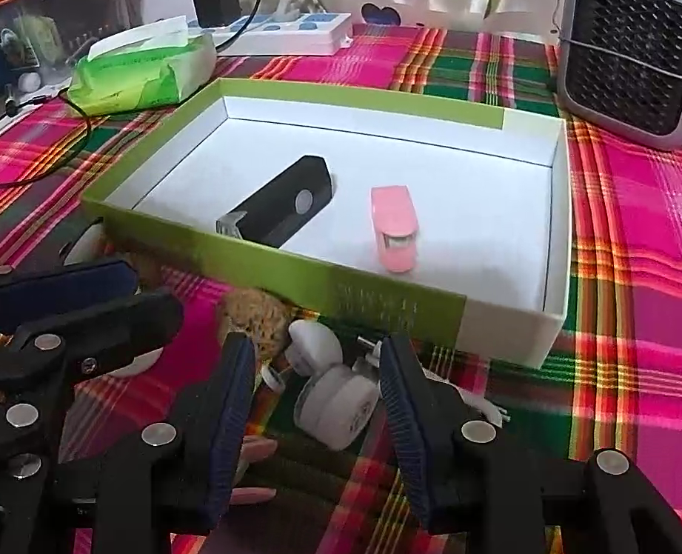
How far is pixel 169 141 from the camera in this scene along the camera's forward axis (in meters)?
0.274

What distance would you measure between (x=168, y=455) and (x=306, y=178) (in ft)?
0.564

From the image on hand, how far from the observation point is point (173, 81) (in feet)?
1.094

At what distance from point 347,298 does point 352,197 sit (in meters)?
0.087

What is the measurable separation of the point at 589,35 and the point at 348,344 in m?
0.268

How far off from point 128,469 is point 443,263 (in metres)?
0.174

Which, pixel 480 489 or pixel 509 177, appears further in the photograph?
pixel 509 177

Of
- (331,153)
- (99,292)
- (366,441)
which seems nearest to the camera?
(99,292)

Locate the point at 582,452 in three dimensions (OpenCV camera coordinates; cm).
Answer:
(9.1, 6.8, 14.5)

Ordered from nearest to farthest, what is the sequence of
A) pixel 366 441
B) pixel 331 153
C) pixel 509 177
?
pixel 366 441
pixel 509 177
pixel 331 153

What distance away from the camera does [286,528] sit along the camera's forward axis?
0.455ft

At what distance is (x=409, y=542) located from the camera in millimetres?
133

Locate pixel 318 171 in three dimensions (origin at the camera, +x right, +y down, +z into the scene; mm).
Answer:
(-11, -54, 230)

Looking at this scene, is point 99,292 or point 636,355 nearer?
point 99,292

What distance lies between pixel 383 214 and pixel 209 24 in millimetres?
388

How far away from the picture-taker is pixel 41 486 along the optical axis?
60mm

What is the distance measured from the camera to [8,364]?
0.266 ft

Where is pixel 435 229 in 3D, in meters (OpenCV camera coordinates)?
(0.049, -0.024, 0.229)

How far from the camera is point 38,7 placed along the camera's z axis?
0.400 metres

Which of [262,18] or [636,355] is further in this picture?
[262,18]

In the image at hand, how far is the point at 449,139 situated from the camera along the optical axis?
27.1 cm

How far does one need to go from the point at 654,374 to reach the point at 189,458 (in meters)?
0.184

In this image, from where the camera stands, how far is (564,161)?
0.707 ft
